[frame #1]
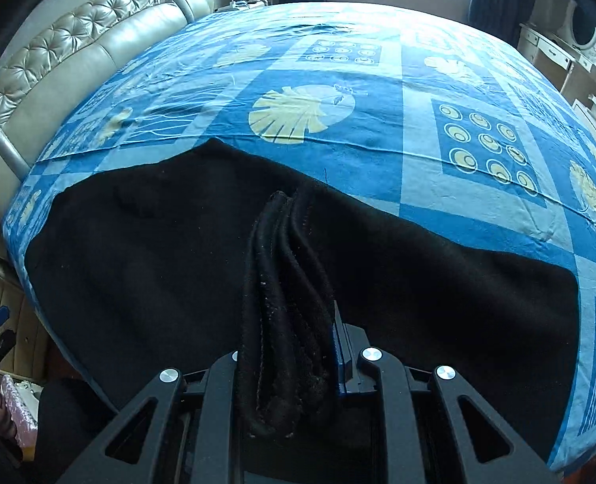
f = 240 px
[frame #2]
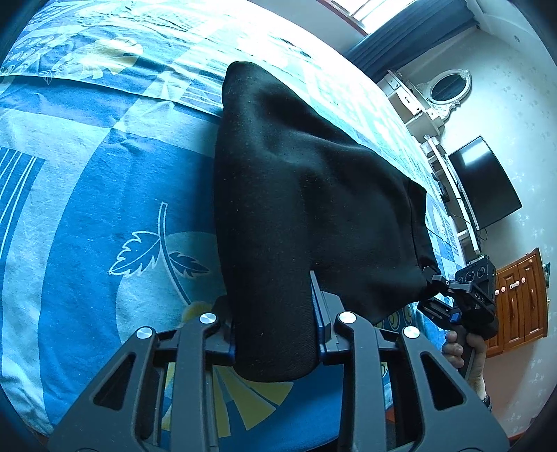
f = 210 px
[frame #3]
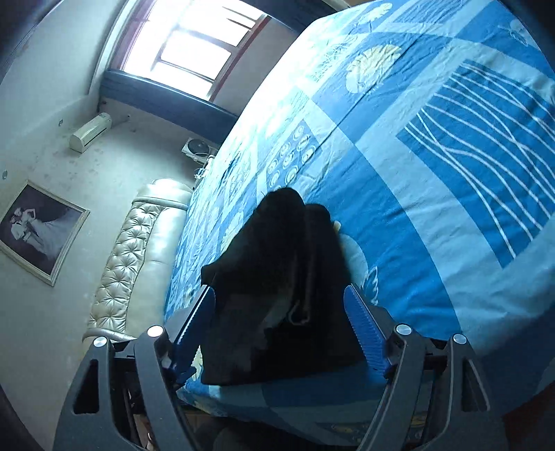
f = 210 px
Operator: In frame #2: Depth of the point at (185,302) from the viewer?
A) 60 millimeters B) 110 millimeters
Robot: B
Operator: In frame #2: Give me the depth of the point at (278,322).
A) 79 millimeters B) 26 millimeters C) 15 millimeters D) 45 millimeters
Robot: A
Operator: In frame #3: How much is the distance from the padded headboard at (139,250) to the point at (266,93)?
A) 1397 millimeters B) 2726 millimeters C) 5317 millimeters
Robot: A
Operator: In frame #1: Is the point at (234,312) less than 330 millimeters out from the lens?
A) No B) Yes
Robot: B
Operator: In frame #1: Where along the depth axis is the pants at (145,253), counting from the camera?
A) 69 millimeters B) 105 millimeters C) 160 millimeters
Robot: C
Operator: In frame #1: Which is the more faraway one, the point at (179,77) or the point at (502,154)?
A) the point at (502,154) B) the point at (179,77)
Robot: B
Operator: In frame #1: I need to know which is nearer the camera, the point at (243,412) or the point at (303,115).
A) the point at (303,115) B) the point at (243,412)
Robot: B
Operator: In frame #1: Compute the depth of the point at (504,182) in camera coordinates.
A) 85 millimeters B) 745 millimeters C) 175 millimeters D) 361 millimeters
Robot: C
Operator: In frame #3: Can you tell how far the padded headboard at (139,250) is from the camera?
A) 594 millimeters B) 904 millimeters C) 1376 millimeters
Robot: C
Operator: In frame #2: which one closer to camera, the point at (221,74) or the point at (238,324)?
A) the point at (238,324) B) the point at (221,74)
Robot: A
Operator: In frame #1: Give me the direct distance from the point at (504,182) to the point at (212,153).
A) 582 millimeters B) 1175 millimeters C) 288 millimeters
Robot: C
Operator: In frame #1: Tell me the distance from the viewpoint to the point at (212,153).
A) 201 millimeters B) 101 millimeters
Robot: A
